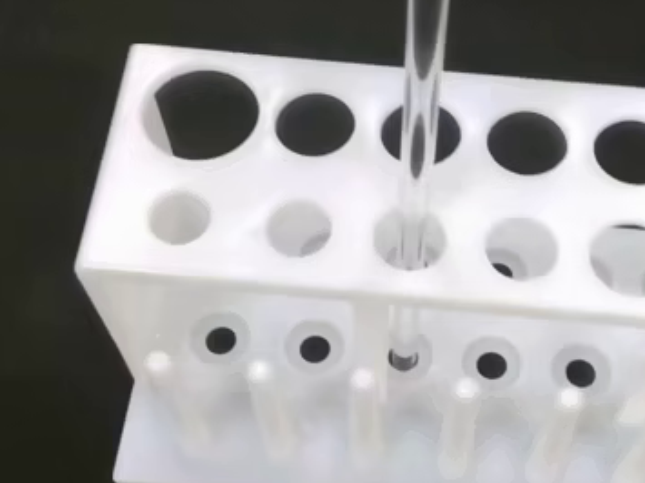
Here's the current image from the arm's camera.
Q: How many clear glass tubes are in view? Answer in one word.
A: One
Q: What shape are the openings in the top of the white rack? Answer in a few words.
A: Round, like circles
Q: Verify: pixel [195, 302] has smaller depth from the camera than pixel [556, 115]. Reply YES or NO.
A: NO
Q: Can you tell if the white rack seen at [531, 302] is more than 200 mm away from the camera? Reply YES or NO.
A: YES
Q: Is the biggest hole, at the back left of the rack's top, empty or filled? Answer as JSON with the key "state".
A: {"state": "empty"}
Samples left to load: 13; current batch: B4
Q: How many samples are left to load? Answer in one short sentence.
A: There are 13 samples left to load.
